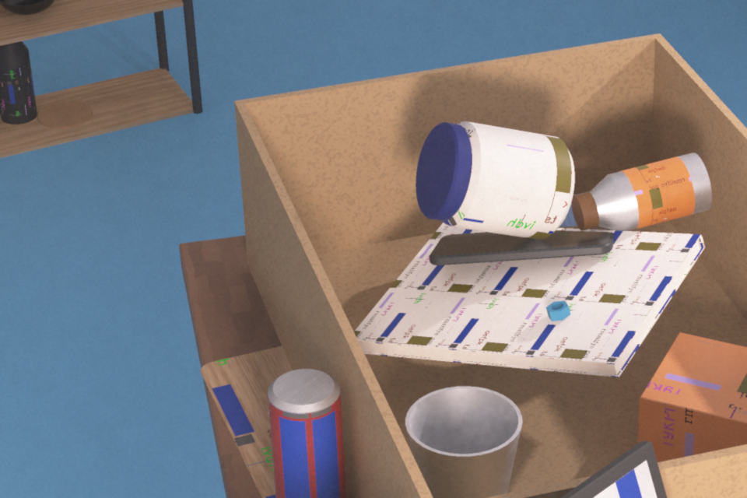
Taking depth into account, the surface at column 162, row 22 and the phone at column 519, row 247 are seven feet apart.
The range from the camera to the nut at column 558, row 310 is five feet.
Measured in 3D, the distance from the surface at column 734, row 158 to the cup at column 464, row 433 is one foot.
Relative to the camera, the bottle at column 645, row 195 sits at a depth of five feet.
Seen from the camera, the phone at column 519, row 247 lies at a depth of five feet.
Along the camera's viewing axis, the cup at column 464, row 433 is five feet out.
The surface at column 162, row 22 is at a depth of twelve feet.
